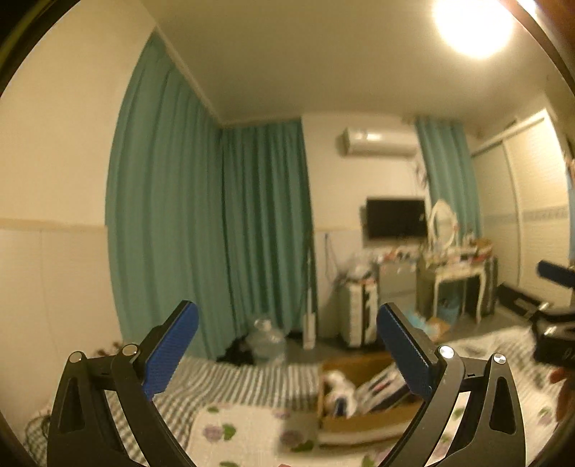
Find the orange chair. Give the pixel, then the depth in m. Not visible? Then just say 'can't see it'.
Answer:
can't see it
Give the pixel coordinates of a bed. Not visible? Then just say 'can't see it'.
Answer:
(252, 380)
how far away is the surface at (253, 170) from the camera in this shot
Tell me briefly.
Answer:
Approximately 2.33 metres.
